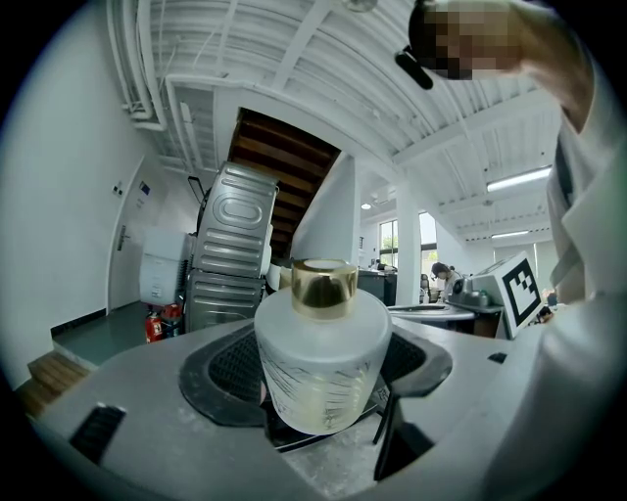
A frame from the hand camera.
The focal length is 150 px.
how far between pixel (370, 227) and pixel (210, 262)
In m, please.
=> 6.89 m
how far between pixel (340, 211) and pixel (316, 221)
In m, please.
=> 0.55 m
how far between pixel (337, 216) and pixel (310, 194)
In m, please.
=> 0.65 m
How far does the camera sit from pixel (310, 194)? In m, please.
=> 2.07 m
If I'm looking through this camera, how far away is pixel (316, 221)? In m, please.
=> 2.14 m
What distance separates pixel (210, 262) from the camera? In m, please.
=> 0.84 m
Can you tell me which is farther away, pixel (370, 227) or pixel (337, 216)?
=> pixel (370, 227)
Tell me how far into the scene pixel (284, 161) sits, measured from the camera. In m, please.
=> 1.63 m
